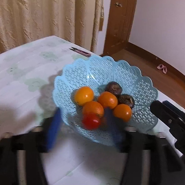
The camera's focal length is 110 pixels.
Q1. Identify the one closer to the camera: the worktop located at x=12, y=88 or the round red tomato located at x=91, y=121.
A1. The round red tomato.

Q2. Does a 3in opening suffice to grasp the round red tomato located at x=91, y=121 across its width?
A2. Yep.

